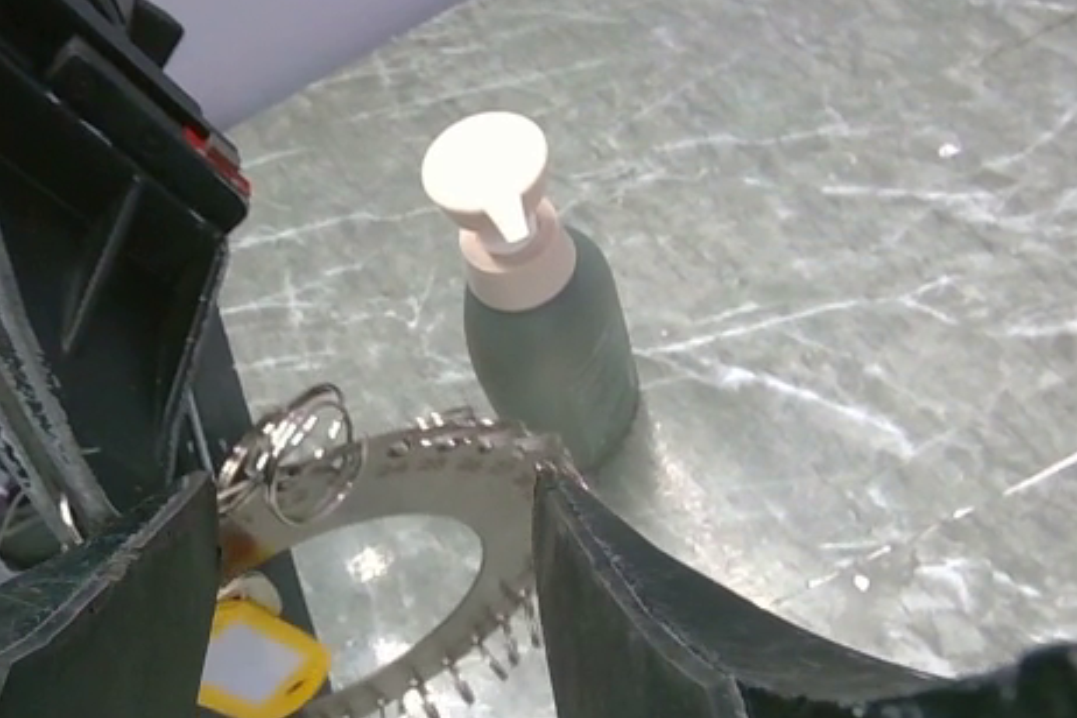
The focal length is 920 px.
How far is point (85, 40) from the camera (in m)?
0.19
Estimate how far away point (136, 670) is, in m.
0.10
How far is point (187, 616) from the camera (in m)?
0.13
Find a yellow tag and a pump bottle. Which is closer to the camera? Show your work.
Yellow tag: pixel (264, 672), depth ≈ 18.0 cm
Pump bottle: pixel (544, 318), depth ≈ 38.3 cm
Comparison: 18.0 < 38.3
Closer: yellow tag
